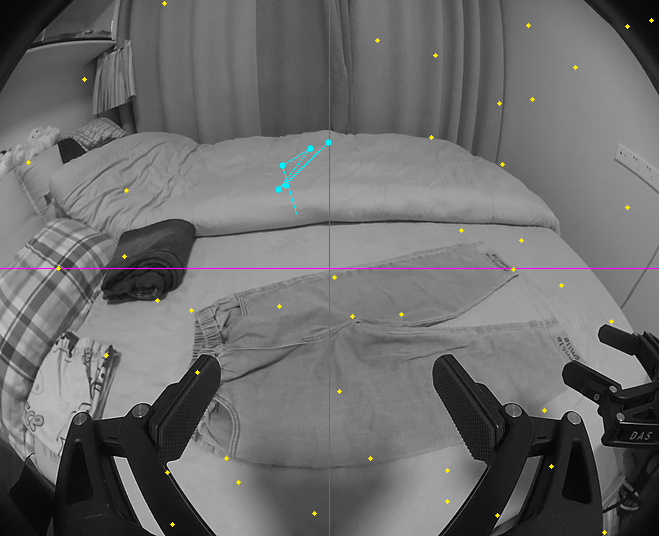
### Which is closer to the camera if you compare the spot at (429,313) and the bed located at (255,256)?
the spot at (429,313)

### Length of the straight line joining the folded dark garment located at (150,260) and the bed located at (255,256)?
0.229 metres

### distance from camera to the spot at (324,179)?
0.663 metres

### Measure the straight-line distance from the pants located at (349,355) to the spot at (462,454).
0.200 metres

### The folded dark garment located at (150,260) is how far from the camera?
0.412 metres

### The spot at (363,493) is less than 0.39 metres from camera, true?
yes

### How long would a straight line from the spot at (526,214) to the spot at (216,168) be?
1.108 metres

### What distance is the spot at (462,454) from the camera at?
0.221 metres

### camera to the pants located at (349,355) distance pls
0.328 metres

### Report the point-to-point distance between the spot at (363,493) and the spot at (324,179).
0.689 metres

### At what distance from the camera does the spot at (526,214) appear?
0.598 metres

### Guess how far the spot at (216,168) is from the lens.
0.854 metres

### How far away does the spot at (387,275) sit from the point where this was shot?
0.462 metres

